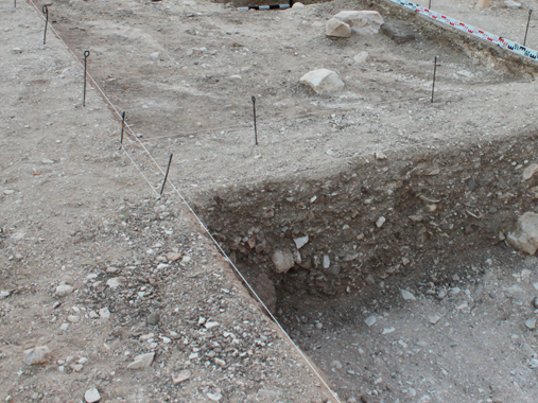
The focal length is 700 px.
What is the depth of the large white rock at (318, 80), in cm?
544.1
